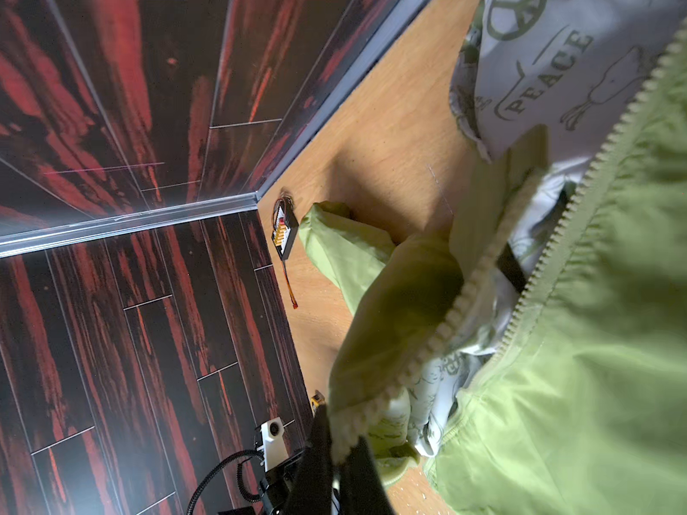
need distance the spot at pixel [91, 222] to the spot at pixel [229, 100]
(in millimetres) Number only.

568

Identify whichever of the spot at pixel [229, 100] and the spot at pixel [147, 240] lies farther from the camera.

spot at pixel [147, 240]

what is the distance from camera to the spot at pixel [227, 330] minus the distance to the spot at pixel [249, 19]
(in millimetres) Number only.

584

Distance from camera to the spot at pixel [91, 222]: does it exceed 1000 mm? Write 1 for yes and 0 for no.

0

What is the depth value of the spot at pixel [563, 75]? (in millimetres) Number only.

164

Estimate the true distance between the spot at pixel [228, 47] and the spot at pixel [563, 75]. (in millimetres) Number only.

265

